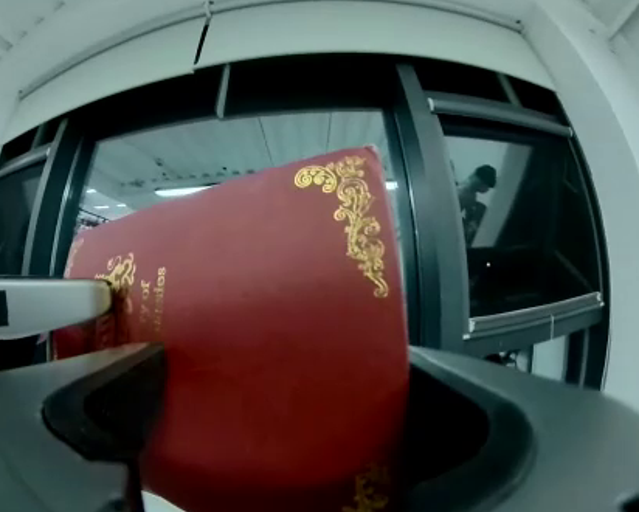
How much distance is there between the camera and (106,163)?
994mm

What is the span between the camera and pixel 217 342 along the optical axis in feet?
0.322

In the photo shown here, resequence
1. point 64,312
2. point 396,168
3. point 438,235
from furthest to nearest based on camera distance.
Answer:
point 396,168
point 438,235
point 64,312

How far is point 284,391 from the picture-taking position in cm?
9.2

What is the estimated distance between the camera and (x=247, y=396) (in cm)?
9.4

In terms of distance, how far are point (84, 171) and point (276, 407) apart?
59.66 inches

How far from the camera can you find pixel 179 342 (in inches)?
3.91

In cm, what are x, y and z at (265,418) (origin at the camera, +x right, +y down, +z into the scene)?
(-2.1, 7.2, 9.1)

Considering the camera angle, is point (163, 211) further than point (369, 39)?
No

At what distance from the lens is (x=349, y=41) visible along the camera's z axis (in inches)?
30.46

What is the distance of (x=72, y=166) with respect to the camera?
726mm

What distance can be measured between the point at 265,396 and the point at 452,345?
0.693 m

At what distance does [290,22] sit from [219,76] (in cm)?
46.1

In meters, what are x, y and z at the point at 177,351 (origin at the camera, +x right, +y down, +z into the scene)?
(-0.069, 0.049, 0.098)

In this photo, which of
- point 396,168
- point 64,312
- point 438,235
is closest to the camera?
point 64,312

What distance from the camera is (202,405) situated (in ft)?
0.308

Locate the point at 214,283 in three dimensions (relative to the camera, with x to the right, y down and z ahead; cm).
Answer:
(-4.9, 1.4, 10.3)

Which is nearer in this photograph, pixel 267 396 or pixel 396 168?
pixel 267 396

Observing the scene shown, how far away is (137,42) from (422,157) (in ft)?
5.015

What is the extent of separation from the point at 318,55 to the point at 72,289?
1.063 m

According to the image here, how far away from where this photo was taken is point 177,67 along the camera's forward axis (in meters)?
0.749

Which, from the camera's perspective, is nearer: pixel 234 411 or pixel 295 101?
pixel 234 411

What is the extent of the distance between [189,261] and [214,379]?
2.35 inches
